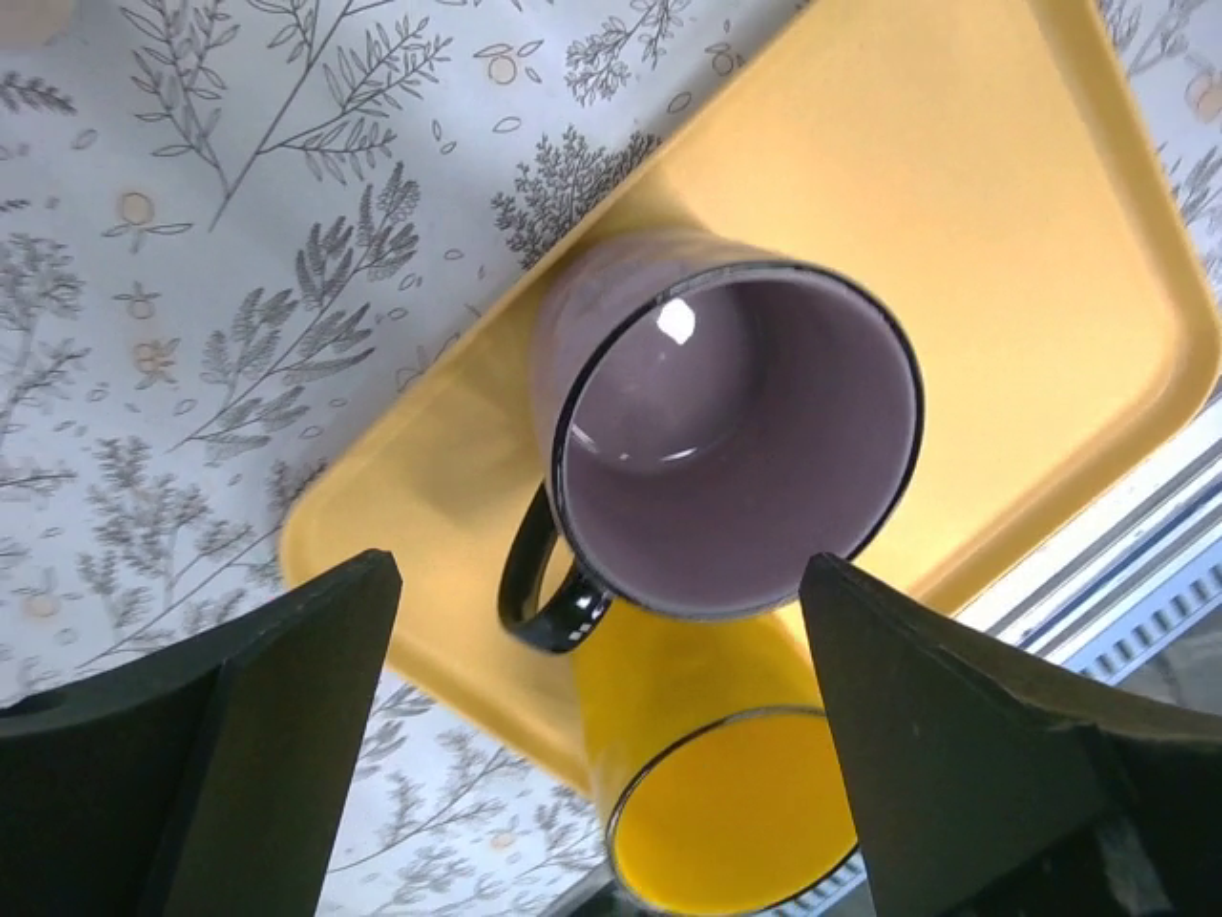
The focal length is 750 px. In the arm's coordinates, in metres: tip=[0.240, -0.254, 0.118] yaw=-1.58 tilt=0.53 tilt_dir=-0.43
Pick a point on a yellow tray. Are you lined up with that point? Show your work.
Yellow tray: at (948, 151)
Spot straight below the gripper: (579, 520)
Error right in the image ≈ 0.137 m
Error up in the image ≈ 0.078 m
Image right, in the arm's axes = (cos(yaw), sin(yaw)) = (cos(-1.58), sin(-1.58)) = (-0.009, -1.000)
Image up, in the arm's axes = (-sin(yaw), cos(yaw)) = (1.000, -0.009)
Move = error right · image right + error up · image up = 0.137 · (-0.009, -1.000) + 0.078 · (1.000, -0.009) = (0.077, -0.138) m
Goal = tip + move = (0.240, -0.254) + (0.077, -0.138) = (0.317, -0.392) m
Length of the move = √(0.077² + (-0.138)²) = 0.158 m
Lined up (within 0.02 m)? 0.158 ≥ 0.02, so no
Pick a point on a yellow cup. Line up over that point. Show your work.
Yellow cup: at (715, 772)
Spot straight below the gripper: (579, 520)
Error right in the image ≈ 0.059 m
Error up in the image ≈ -0.138 m
Image right, in the arm's axes = (cos(yaw), sin(yaw)) = (cos(-1.58), sin(-1.58)) = (-0.009, -1.000)
Image up, in the arm's axes = (-sin(yaw), cos(yaw)) = (1.000, -0.009)
Move = error right · image right + error up · image up = 0.059 · (-0.009, -1.000) + (-0.138) · (1.000, -0.009) = (-0.139, -0.058) m
Goal = tip + move = (0.240, -0.254) + (-0.139, -0.058) = (0.101, -0.312) m
Length of the move = √((-0.139)² + (-0.058)²) = 0.151 m
Lined up to begin with (within 0.02 m)? 0.151 ≥ 0.02, so no
